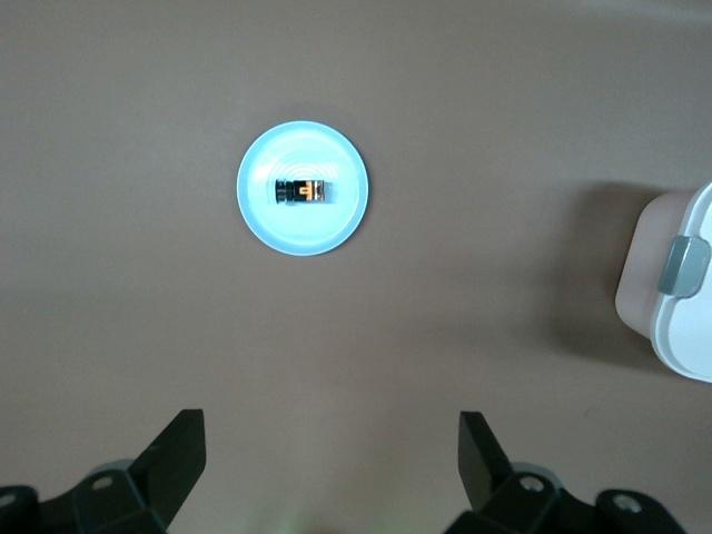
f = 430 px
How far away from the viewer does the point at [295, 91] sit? 59.5cm
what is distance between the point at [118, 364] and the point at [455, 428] 53.4cm
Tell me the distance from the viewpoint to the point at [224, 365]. 66.3cm
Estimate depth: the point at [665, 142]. 58.0cm
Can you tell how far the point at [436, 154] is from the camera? 59.8cm
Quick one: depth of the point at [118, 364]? 67.2cm
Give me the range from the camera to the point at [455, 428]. 65.9cm
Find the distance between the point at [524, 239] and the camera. 61.0cm
